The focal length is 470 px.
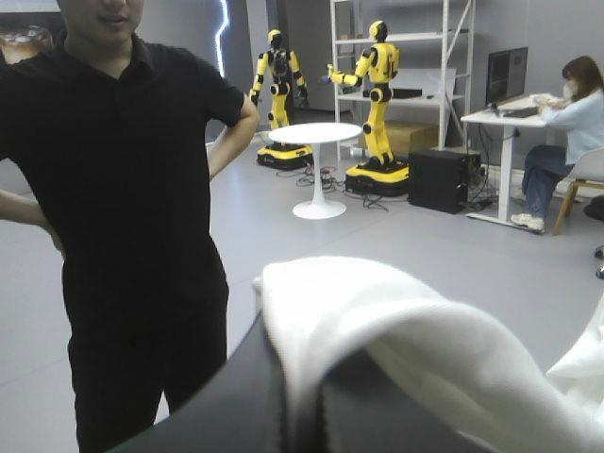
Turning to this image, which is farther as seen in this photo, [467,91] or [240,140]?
[467,91]

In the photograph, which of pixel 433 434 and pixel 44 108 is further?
pixel 44 108

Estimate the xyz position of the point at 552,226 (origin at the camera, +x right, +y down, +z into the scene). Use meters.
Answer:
(1.892, 0.177, 3.508)

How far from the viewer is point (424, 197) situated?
404.2 cm

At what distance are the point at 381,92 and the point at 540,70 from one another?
1316mm

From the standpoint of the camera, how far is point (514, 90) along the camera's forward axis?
135.25 inches

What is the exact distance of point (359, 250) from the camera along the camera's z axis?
3307 mm

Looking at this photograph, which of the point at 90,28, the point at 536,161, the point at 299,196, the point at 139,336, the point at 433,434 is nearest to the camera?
the point at 433,434

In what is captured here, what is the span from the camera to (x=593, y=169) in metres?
2.964

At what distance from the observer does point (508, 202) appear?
360.2 centimetres

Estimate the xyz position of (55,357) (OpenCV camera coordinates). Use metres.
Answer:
(-1.273, 0.808, 2.470)

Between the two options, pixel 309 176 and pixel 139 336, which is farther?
pixel 309 176

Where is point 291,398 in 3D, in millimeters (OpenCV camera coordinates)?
(-1, 33, 80)

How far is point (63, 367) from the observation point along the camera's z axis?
238.0cm

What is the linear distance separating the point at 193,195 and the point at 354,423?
0.898 metres

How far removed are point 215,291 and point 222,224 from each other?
292.2cm

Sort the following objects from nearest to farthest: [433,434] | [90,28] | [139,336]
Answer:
1. [433,434]
2. [90,28]
3. [139,336]

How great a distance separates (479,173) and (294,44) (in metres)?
3.015

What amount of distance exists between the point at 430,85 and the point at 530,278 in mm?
2405

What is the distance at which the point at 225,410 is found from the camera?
69 millimetres

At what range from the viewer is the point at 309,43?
228.42 inches

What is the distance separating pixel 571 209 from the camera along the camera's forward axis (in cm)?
368.6

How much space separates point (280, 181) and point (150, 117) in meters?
4.153
